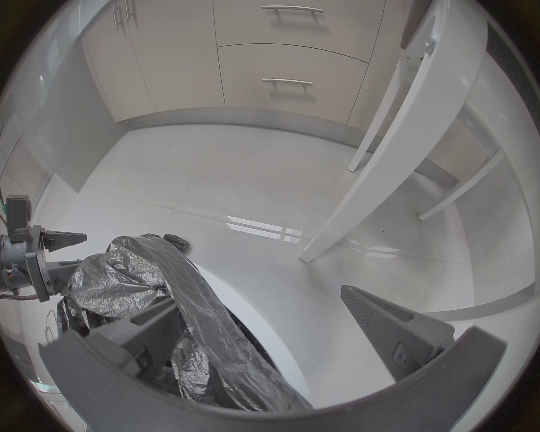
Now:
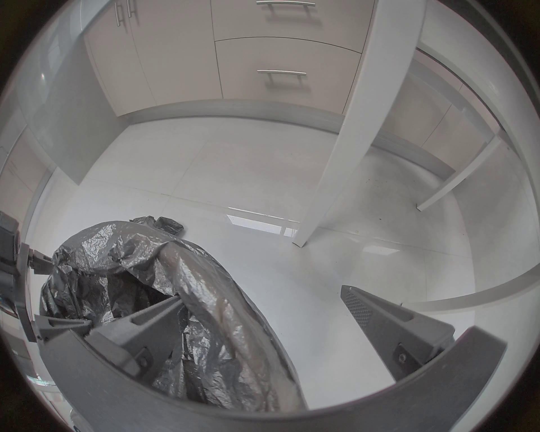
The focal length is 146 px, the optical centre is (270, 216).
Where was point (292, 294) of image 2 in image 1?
[299, 307]
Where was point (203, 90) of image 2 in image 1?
[205, 98]
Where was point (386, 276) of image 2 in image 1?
[387, 286]
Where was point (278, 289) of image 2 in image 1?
[286, 302]
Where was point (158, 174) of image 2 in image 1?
[161, 184]
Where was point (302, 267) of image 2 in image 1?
[308, 280]
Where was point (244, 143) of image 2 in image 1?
[247, 153]
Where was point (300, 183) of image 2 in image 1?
[305, 195]
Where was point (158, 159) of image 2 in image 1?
[160, 169]
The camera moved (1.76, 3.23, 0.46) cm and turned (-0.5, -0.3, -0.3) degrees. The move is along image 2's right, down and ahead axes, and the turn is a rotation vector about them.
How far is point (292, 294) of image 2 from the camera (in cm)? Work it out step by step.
Match in image 1: (299, 307)
Lens distortion: too large to triangulate
Depth ≈ 28.0 cm
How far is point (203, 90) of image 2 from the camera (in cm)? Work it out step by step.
Match in image 1: (205, 98)
Lens distortion: too large to triangulate
Depth ≈ 43.0 cm
